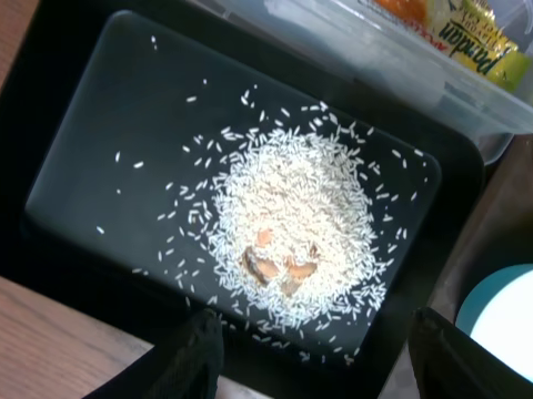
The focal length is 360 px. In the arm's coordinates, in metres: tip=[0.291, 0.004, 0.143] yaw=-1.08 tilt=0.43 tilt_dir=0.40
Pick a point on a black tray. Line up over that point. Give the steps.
Black tray: at (2, 243)
Spot straight below the gripper: (301, 245)
Offset right in the picture: about -0.190 m
Offset up in the picture: about 0.001 m
Picture right, in the arm's axes = (cos(yaw), sin(yaw)) = (cos(-1.08), sin(-1.08)) = (0.471, -0.882)
Picture up, in the arm's axes = (-sin(yaw), cos(yaw)) = (0.882, 0.471)
Move = offset right * picture right + offset up * picture up = -0.190 * (0.471, -0.882) + 0.001 * (0.882, 0.471) = (-0.089, 0.168) m
Goal = tip + move = (0.291, 0.004) + (-0.089, 0.168) = (0.202, 0.172) m
Distance to move = sqrt((-0.089)^2 + 0.168^2) = 0.190 m
Lined up to begin with (within 0.02 m)? 0.190 >= 0.02, so no
